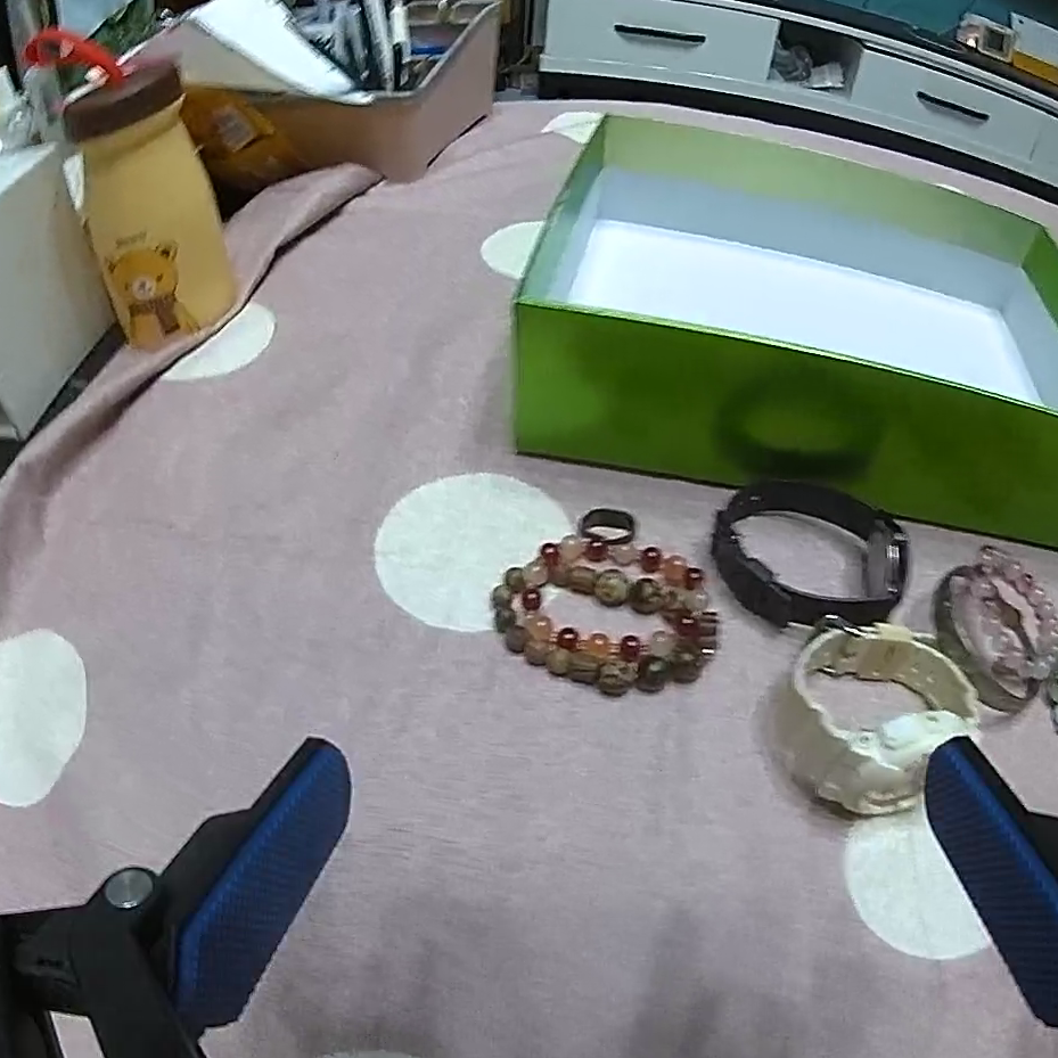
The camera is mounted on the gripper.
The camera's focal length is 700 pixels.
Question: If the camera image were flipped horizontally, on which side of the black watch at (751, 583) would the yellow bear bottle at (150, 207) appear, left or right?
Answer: right

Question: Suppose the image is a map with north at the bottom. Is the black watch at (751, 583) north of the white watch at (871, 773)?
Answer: no

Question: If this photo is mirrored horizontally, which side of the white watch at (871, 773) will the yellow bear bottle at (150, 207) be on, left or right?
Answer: right

